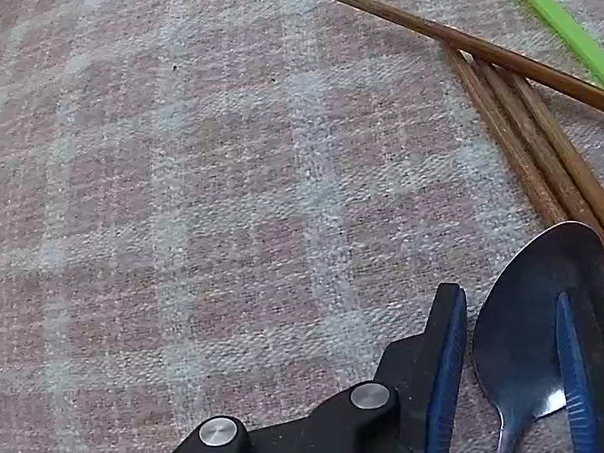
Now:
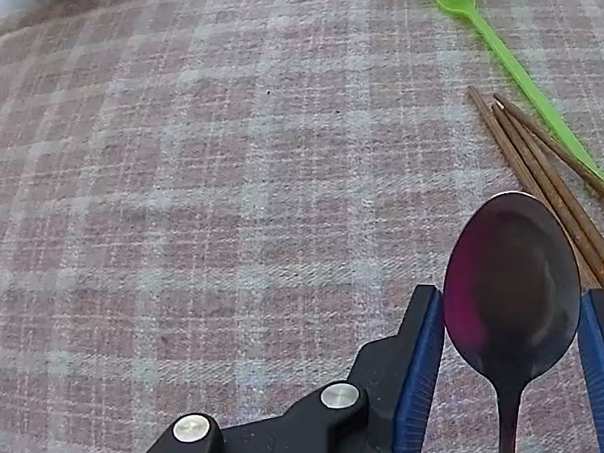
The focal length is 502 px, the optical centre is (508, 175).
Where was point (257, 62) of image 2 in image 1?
[160, 26]
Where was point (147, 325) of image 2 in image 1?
[71, 442]
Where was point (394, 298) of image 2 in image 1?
hidden
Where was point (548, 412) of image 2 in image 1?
out of view
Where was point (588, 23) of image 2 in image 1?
out of view
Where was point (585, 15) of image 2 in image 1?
out of view
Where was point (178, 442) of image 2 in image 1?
on the gripper
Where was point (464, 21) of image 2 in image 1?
out of view
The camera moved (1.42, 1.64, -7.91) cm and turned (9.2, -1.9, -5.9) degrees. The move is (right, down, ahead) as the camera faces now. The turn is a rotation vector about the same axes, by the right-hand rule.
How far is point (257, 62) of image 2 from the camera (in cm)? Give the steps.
Same point in image 1: (160, 26)
Lens distortion: too large to triangulate
Estimated depth ≈ 23.9 cm
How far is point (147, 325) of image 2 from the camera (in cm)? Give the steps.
Same point in image 1: (71, 442)
Lens distortion: too large to triangulate
Estimated depth ≈ 15.7 cm
